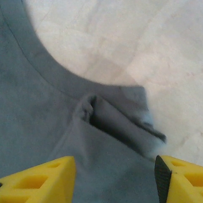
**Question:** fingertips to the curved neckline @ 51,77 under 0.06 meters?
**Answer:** no

